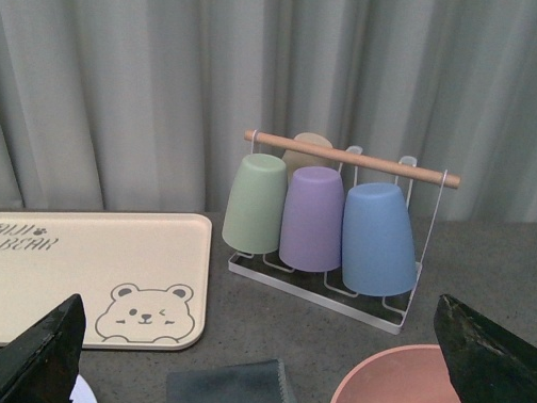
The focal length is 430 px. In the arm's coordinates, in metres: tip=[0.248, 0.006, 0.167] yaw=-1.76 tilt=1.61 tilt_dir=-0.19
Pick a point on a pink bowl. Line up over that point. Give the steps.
Pink bowl: pixel (402, 377)
Where the gripper would land: below the image
Offset right in the image ~ 0.135 m
Offset up in the image ~ 0.160 m
Image right, in the arm's axes = (cos(yaw), sin(yaw)) = (cos(-1.76), sin(-1.76)) = (-0.188, -0.982)
Image up, in the arm's axes = (-sin(yaw), cos(yaw)) = (0.982, -0.188)
Move = offset right * image right + offset up * image up = 0.135 * (-0.188, -0.982) + 0.160 * (0.982, -0.188) = (0.132, -0.163) m
New position = tip + move = (0.248, 0.006) + (0.132, -0.163) = (0.380, -0.157) m
Distance to move = sqrt(0.132**2 + (-0.163)**2) = 0.210 m
Lined up to begin with (within 0.02 m)? 0.210 >= 0.02, so no
